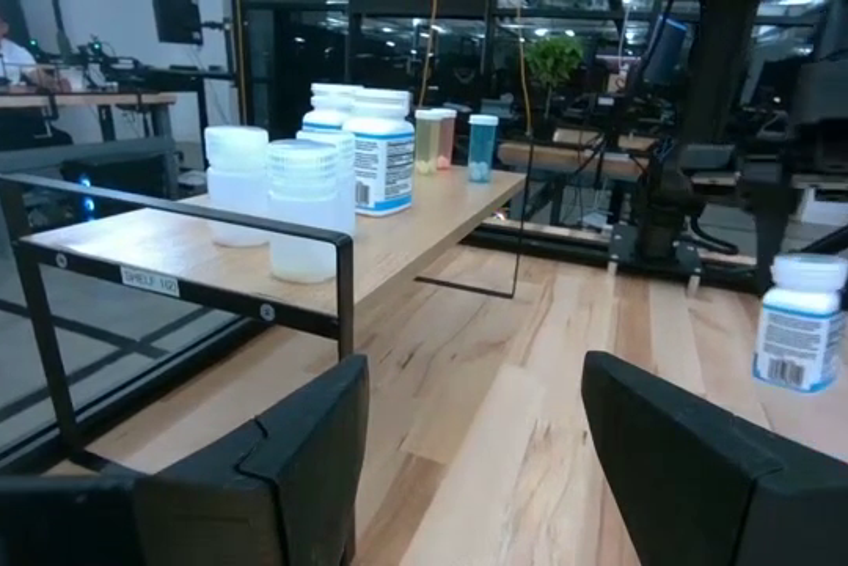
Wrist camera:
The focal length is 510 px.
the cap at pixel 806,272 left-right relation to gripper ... right
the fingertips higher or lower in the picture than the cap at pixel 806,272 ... lower
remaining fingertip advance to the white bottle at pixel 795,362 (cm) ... 18.1
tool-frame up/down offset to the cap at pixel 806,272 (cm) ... down: 3.9
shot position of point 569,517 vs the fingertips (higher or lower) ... lower
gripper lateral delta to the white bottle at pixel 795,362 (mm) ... right: 215
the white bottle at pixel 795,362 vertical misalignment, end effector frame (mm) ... down: 93
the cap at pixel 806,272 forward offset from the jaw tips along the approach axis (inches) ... 7.6
